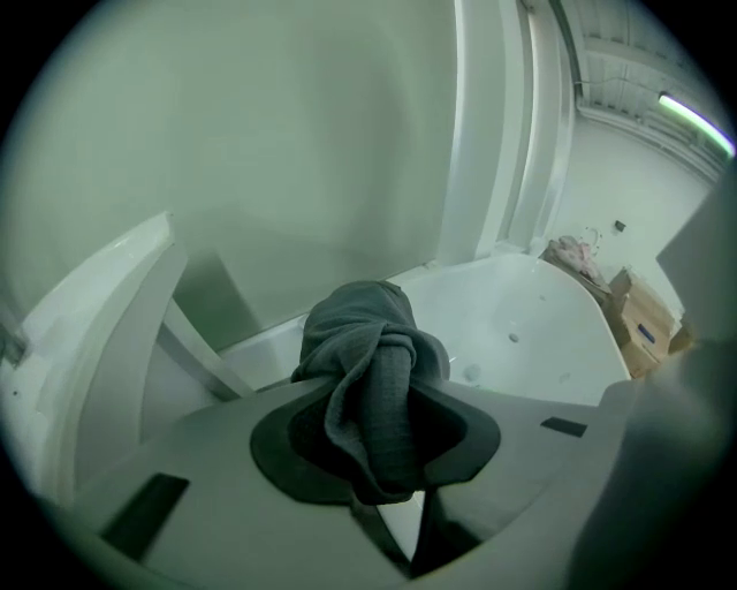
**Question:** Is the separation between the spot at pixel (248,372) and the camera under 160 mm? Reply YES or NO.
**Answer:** NO

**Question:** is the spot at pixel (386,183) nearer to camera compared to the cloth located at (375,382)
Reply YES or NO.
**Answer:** NO

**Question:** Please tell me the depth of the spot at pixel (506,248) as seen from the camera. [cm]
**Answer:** Depth: 112.5 cm.

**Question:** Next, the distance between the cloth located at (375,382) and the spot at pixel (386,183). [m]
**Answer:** 0.523 m or so.

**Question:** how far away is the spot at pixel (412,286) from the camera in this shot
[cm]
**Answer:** It's roughly 45.4 cm from the lens.

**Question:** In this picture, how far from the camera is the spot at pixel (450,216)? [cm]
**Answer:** That's 67.1 cm.

